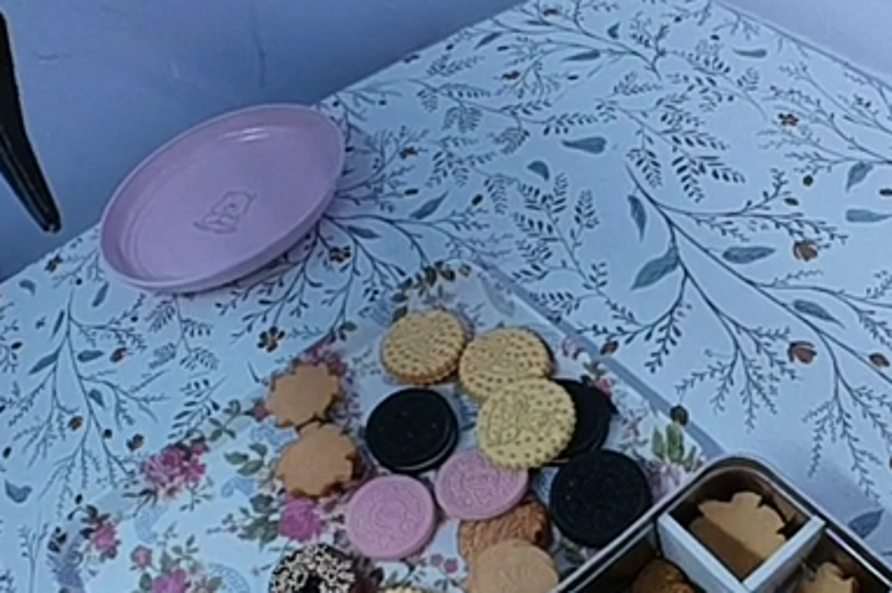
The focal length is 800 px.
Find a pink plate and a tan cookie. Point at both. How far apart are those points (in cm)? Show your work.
Pink plate: at (227, 197), depth ≈ 58.9 cm
Tan cookie: at (526, 419), depth ≈ 36.7 cm
Difference across the image ≈ 24.0 cm
Depth difference = 58.9 − 36.7 = 22.2 cm
Distance = √(difference across the image² + depth difference²) = √(24.0² + 22.2²) = 32.7 cm
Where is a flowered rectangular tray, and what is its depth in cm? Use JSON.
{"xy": [164, 563], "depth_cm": 38.0}
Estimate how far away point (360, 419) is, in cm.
41.5
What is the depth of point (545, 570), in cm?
31.5
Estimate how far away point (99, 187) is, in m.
0.680
